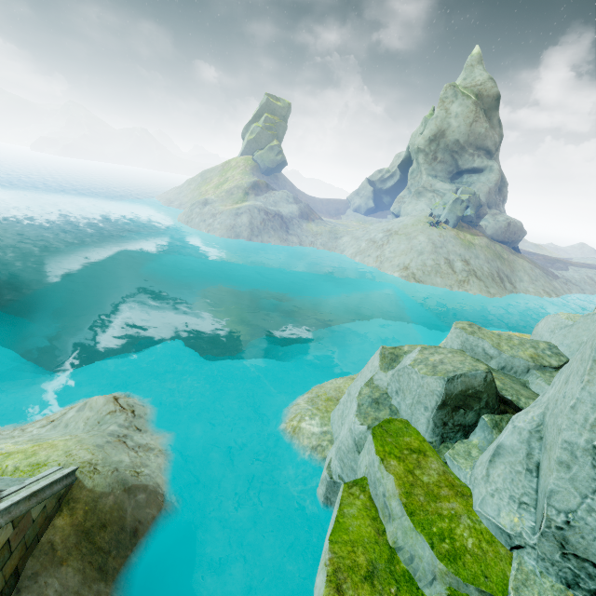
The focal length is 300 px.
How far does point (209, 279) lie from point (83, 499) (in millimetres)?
31243

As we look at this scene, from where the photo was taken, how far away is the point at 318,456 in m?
10.1

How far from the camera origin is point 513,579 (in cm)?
457

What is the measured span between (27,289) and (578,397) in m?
40.6

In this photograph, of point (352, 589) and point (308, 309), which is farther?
point (308, 309)

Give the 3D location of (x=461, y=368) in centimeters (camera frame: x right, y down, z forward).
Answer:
(394, 170, 719)

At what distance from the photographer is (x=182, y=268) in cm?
3625

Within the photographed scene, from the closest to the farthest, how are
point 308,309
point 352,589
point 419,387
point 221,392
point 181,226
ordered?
1. point 352,589
2. point 419,387
3. point 221,392
4. point 308,309
5. point 181,226

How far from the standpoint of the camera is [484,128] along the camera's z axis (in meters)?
46.7

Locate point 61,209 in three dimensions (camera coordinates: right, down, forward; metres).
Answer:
(-48.60, -18.31, 61.34)

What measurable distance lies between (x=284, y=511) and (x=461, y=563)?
17.8 ft

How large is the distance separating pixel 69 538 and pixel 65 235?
65870mm

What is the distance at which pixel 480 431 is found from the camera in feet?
23.0

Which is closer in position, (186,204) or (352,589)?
(352,589)

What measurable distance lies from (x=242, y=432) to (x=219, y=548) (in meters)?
3.58

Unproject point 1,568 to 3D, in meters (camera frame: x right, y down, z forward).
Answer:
(-4.70, 4.29, 4.73)

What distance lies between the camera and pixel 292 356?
19.3m

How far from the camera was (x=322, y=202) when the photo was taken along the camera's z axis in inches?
2837

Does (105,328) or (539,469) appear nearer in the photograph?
(539,469)

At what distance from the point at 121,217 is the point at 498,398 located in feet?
231

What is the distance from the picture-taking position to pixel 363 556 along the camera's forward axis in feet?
17.4

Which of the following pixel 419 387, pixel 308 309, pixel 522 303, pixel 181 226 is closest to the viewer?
pixel 419 387

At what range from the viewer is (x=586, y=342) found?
4664 millimetres
